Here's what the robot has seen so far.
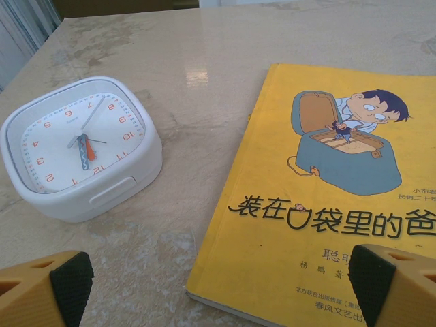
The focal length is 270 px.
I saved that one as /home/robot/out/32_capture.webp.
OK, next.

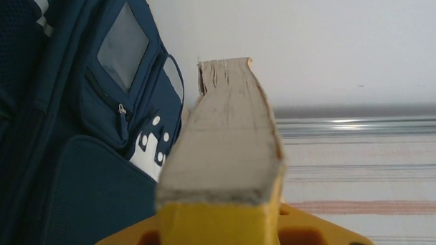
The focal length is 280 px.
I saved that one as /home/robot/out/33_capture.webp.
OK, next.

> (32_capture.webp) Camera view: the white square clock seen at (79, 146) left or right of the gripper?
left
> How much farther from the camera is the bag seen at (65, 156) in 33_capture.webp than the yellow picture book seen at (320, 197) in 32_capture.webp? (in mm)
59 mm
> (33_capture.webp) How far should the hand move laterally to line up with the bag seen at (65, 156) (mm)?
127 mm left
